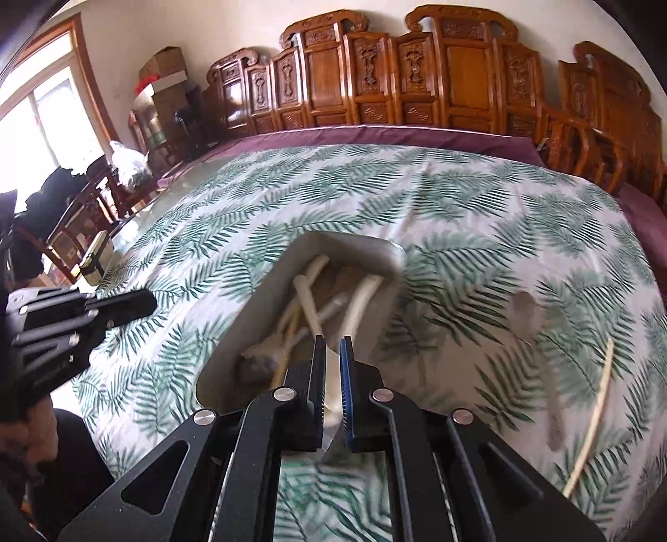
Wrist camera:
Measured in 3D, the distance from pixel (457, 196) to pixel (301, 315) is 303 mm.
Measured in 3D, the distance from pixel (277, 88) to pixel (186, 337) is 1475 mm.
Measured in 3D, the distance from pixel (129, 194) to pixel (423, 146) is 1765 mm.
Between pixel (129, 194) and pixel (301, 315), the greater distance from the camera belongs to pixel (129, 194).
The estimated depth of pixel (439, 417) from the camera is 73 mm.
